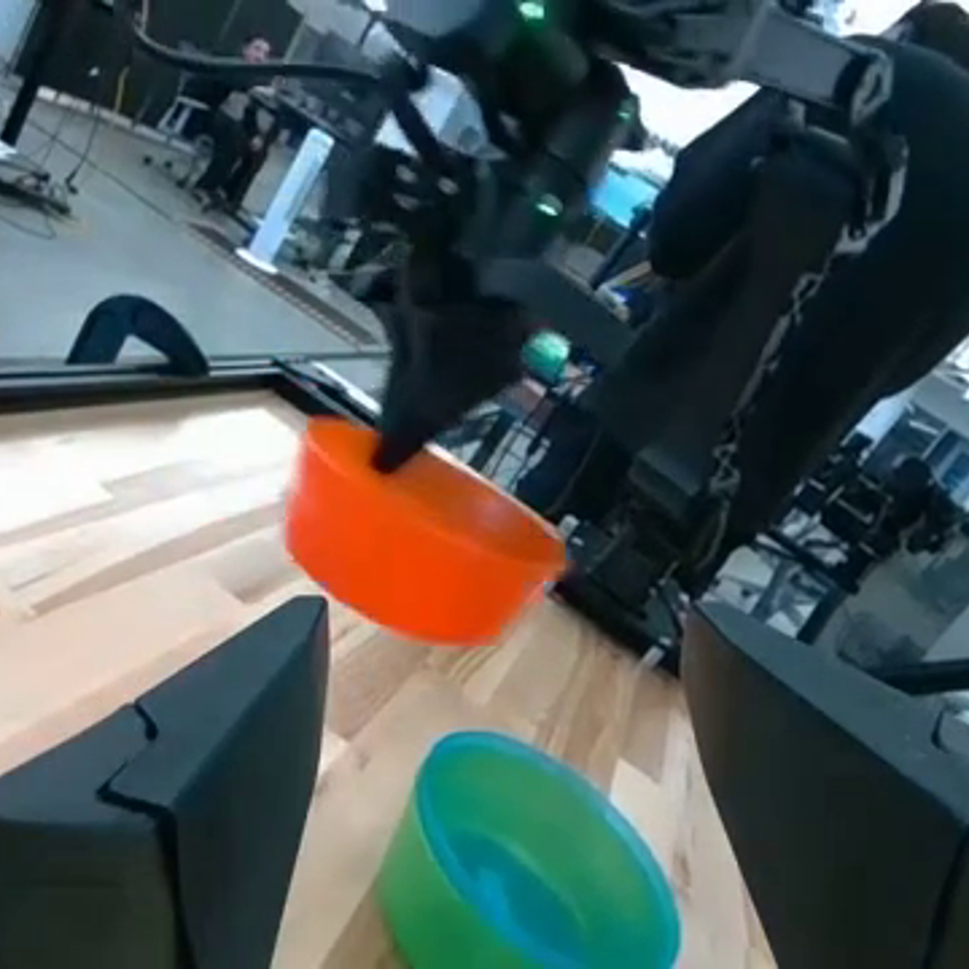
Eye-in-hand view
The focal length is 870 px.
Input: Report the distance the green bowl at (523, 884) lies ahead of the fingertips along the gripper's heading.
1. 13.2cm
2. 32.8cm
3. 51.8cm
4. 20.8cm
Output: 4
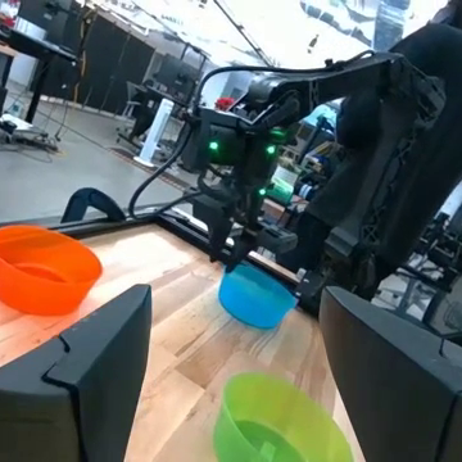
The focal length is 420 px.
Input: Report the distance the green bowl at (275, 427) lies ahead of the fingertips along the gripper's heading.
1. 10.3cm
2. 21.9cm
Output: 2
